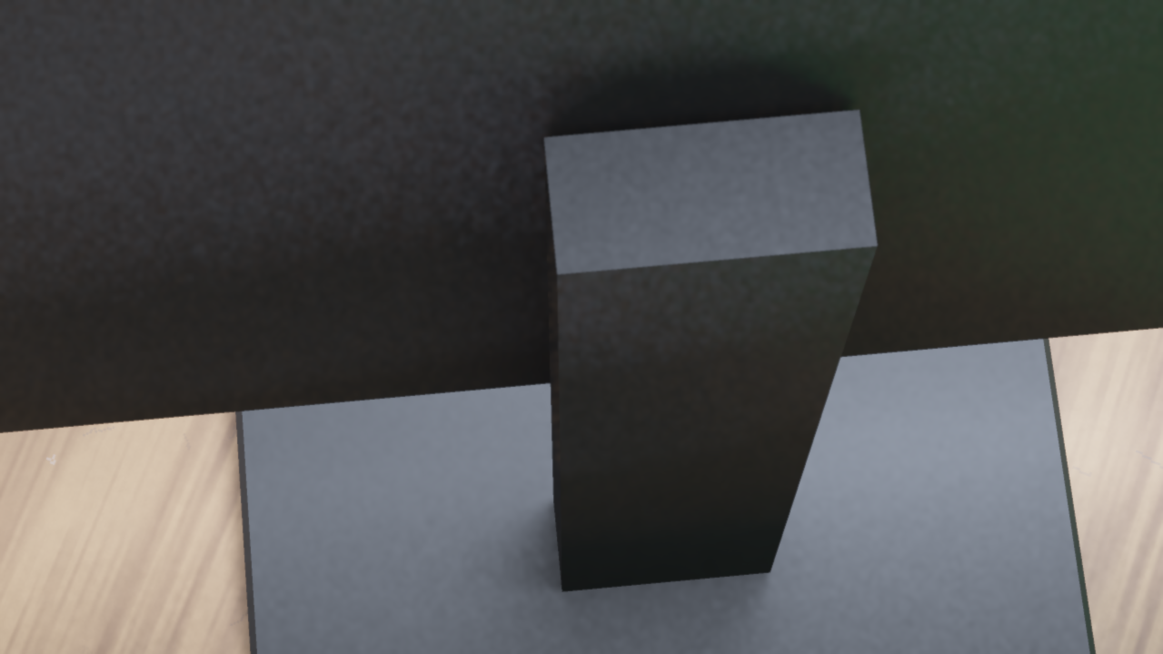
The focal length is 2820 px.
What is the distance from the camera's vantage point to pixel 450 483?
0.748m

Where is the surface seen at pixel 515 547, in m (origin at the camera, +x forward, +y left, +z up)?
(0.743, 0.017, -0.058)

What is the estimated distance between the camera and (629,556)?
27.76 inches

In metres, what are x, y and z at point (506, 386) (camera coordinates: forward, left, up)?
(0.643, 0.017, -0.014)

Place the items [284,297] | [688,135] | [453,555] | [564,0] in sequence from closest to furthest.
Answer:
[564,0], [688,135], [284,297], [453,555]

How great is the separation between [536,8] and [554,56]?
20 millimetres

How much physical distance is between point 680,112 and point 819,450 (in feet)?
0.908

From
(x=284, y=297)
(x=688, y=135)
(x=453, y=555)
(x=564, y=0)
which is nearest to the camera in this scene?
(x=564, y=0)

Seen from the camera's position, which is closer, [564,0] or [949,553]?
[564,0]

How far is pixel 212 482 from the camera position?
2.487ft

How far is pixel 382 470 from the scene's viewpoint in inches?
29.49

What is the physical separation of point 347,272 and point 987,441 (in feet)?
0.835

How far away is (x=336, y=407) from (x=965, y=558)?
0.171 metres

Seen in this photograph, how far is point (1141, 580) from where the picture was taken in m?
0.751

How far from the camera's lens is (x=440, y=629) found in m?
0.737

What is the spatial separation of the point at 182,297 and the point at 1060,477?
0.284m

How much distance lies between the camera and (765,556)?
0.721 m

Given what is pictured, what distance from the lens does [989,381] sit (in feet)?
2.483

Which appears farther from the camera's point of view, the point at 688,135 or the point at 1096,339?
the point at 1096,339

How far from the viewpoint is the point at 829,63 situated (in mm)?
472

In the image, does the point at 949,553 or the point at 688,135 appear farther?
the point at 949,553

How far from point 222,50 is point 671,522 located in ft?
0.852

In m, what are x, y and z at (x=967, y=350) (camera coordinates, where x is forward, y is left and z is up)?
(0.759, -0.104, -0.006)
